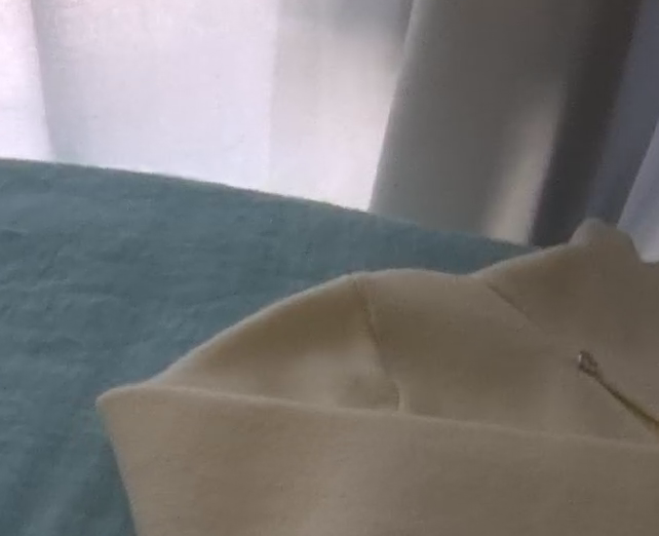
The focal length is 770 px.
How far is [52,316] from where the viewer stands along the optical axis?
0.896 ft

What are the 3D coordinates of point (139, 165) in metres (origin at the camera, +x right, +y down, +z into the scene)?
(-0.101, -0.057, 0.404)

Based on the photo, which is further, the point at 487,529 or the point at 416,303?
the point at 416,303

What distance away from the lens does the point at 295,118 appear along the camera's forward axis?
38.6cm

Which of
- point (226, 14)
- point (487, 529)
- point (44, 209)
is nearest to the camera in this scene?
point (487, 529)

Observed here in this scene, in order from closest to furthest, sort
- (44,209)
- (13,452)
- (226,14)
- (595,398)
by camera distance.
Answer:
(13,452) → (595,398) → (44,209) → (226,14)

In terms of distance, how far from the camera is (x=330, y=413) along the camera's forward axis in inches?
8.79

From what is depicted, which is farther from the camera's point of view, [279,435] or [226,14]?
[226,14]

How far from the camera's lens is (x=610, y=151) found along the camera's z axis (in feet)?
1.28

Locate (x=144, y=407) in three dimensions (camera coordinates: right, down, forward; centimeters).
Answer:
(-5.5, 4.1, 22.2)

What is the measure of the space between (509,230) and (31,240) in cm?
24.7

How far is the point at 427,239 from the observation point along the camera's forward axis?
329 millimetres

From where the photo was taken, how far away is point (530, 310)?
0.28m

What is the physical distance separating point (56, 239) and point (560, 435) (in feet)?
0.70

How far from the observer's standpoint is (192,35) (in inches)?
14.36

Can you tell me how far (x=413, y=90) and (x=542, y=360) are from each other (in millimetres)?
151

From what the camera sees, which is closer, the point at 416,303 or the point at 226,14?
the point at 416,303

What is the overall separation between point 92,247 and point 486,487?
18.5cm

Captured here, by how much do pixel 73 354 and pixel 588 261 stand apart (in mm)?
206

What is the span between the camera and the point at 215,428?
21.8cm

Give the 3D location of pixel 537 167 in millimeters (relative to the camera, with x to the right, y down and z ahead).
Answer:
(109, -55, 393)

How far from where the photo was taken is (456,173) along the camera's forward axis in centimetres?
38.5

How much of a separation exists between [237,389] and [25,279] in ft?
0.36
